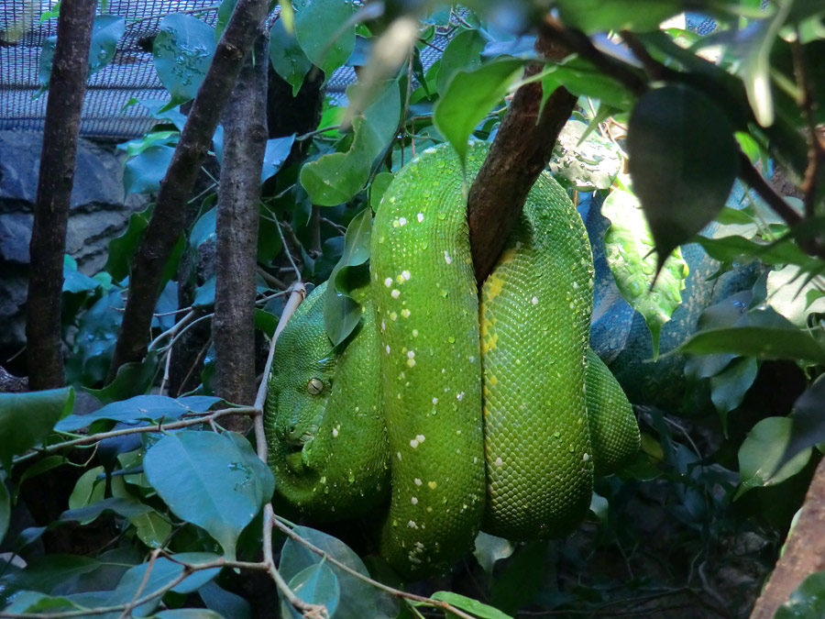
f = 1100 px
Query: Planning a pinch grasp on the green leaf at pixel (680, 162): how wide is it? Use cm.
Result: Somewhere near 3.7 cm.
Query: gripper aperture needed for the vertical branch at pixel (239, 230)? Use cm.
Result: About 2.9 cm.
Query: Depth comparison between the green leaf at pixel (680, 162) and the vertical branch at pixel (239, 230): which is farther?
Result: My answer is the vertical branch.
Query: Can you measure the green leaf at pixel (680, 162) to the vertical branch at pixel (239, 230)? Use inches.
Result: approx 18.9 in
